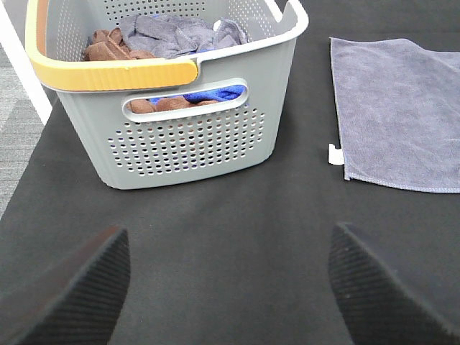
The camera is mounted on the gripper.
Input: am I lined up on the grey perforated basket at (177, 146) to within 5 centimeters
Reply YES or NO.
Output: NO
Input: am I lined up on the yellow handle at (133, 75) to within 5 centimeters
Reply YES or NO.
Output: NO
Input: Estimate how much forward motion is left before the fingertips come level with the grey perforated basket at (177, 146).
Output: Around 26.5 centimeters
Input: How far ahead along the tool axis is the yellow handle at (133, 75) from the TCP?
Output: Around 20.1 centimeters
